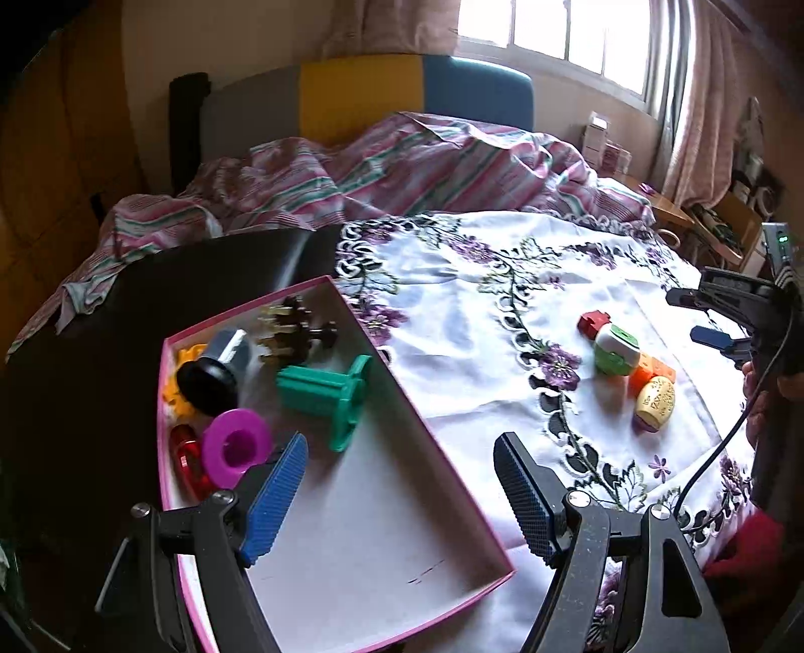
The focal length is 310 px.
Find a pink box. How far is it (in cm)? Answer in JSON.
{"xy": [437, 455], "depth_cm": 18.3}
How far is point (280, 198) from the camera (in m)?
0.558
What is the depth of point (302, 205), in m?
0.556
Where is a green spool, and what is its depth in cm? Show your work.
Pixel: (326, 392)
Edge pixels: (324, 369), (337, 452)
Size in the image = √((337 − 324)² + (452 − 369)²) = 84 px
True size ≈ 5.7 cm
Distance from the camera = focal length × true size / size in the image = 310 × 5.7 / 84 = 21.0 cm
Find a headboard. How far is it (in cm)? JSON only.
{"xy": [362, 95], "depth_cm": 67.7}
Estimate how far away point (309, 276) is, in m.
0.363
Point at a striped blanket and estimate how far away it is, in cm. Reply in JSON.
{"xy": [382, 165], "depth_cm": 61.5}
